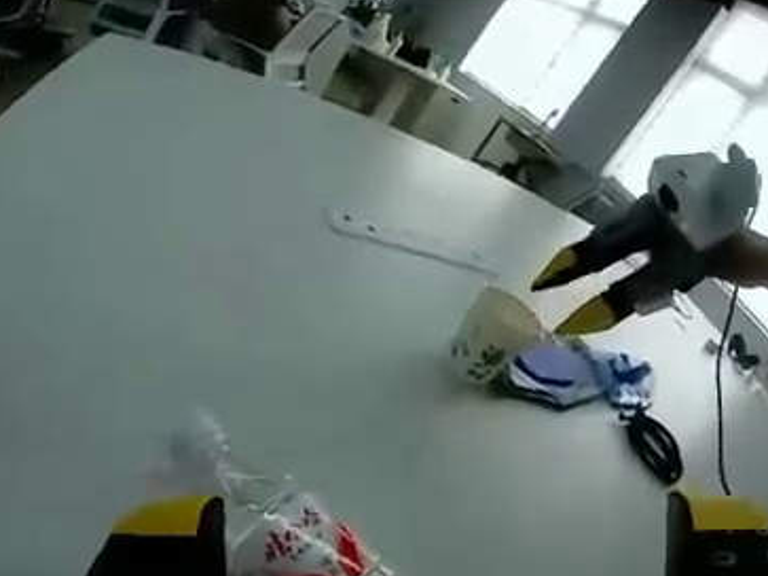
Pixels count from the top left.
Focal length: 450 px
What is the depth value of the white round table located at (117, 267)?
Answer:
27.4 cm
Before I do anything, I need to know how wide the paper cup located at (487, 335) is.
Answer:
5.8 cm
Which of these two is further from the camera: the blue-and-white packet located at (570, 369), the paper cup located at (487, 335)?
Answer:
the blue-and-white packet
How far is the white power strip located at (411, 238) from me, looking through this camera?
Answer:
61.5 cm
